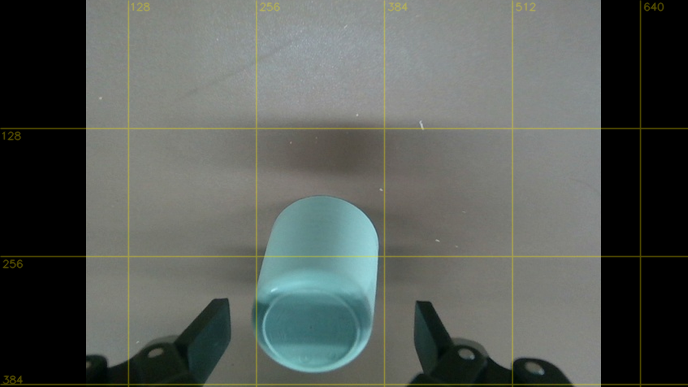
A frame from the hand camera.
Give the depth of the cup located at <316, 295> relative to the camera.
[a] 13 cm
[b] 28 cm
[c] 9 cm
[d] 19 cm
[a] 13 cm
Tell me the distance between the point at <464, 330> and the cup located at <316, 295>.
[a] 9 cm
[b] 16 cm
[b] 16 cm
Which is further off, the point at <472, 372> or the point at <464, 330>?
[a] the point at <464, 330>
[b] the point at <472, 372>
[a] the point at <464, 330>
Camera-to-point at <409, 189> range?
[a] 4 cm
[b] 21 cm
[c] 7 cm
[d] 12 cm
[b] 21 cm
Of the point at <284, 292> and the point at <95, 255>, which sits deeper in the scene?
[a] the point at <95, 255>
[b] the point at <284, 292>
[a] the point at <95, 255>
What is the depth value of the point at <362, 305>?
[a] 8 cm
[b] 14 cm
[b] 14 cm
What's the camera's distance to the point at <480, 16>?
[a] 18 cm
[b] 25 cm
[a] 18 cm
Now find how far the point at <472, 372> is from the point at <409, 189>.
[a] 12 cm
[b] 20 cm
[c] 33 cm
[a] 12 cm
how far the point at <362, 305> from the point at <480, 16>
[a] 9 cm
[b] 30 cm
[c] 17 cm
[c] 17 cm
